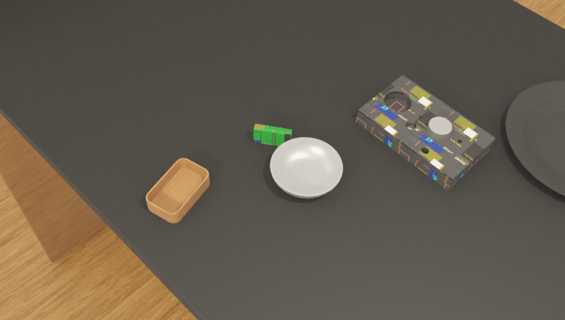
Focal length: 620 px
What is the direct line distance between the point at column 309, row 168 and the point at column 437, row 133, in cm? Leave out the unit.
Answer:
19
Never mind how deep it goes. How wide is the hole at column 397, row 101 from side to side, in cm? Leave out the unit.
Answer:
4
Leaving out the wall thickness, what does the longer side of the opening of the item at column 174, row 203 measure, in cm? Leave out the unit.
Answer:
8
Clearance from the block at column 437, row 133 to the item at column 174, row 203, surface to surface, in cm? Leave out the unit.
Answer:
24
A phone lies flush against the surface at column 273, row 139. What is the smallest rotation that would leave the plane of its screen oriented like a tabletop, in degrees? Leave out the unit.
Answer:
90
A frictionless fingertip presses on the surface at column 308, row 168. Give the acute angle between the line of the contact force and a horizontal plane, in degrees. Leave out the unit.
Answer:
90
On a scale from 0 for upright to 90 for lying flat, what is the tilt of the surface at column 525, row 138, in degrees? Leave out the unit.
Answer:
71
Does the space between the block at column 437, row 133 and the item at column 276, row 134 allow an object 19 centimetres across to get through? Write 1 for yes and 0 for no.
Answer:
0
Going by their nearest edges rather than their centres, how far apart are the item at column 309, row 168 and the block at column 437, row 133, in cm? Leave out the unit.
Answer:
8
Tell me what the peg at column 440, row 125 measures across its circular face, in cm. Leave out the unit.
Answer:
3
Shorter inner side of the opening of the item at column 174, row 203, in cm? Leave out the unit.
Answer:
5
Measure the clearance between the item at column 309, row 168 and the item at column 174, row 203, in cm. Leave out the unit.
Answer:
8
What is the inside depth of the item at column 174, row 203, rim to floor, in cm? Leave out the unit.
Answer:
2
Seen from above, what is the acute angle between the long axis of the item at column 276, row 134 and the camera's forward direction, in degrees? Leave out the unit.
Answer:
83
